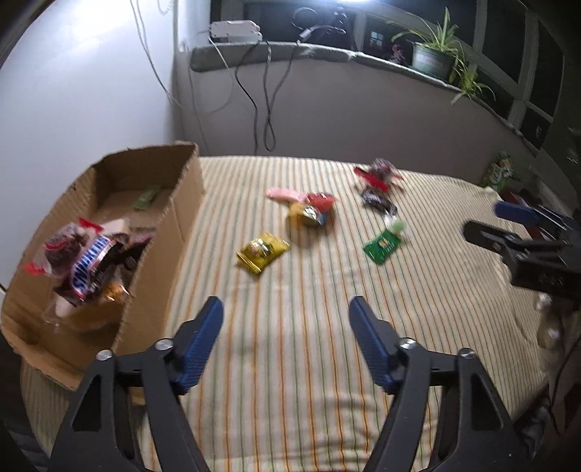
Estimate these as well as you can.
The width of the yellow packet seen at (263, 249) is 25 millimeters.
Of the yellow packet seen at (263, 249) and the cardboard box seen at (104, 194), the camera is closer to the yellow packet.
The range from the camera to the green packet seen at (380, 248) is 217 millimeters.
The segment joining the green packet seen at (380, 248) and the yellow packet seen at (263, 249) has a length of 119 millimeters.
